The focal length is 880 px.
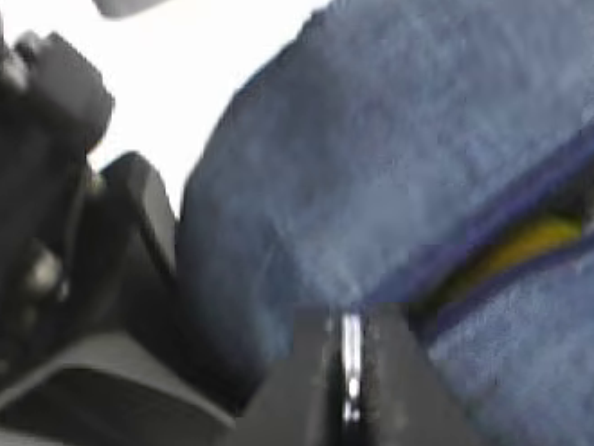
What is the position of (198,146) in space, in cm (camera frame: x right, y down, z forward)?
(-4.9, -3.9, 44.9)

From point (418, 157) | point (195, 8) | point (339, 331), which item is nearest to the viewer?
point (339, 331)

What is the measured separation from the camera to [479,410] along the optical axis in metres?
0.141

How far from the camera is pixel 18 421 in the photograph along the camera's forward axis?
0.198 meters

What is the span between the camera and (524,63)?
0.177m

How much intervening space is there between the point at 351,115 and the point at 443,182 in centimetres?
2.5

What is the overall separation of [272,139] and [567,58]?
0.063 metres

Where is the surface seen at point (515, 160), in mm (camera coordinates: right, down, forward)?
(42, -12, 165)

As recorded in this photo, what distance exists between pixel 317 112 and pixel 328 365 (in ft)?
0.292

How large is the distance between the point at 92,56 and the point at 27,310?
349 millimetres

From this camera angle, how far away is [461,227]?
0.159 m

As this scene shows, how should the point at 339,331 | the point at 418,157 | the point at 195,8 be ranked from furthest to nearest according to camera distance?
1. the point at 195,8
2. the point at 418,157
3. the point at 339,331

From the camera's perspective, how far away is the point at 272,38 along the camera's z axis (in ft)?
1.640

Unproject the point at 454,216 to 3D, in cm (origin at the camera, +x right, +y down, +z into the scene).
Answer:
(2.9, -0.1, 16.0)

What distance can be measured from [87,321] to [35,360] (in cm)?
1.3

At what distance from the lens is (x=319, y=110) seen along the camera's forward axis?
0.591 ft

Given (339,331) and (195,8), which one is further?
(195,8)

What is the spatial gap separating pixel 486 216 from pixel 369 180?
2.3cm

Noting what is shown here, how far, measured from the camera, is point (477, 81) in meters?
0.176

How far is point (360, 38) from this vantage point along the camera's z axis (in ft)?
0.614

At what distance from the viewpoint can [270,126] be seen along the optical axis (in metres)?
0.182

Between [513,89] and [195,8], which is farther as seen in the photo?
[195,8]
